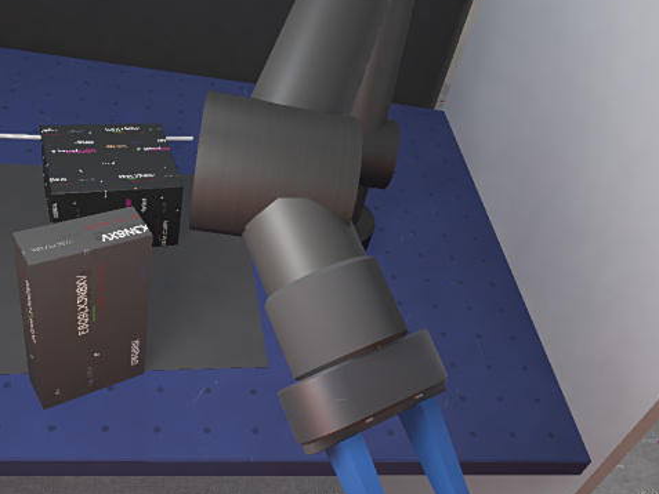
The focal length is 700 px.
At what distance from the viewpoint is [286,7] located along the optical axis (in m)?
1.15

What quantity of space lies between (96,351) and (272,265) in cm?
29.9

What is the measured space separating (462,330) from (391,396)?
0.47 meters

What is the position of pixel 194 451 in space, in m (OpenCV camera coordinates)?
(-0.122, 0.185, 0.630)

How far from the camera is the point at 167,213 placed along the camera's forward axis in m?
0.78

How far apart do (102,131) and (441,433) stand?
578mm

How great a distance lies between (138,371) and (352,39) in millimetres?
390

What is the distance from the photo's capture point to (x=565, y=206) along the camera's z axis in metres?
0.81

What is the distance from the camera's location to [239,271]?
2.668 ft

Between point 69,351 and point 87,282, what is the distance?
7.9 centimetres

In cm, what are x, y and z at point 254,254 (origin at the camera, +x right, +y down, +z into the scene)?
(-4.2, 0.4, 39.9)

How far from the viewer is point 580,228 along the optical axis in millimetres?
774

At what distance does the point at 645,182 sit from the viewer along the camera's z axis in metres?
0.67

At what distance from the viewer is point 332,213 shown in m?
0.39

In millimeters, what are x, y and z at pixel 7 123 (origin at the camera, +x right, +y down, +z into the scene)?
(-417, -160, 925)

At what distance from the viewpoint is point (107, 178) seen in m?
0.75

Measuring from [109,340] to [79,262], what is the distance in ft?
0.35

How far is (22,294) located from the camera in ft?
1.85
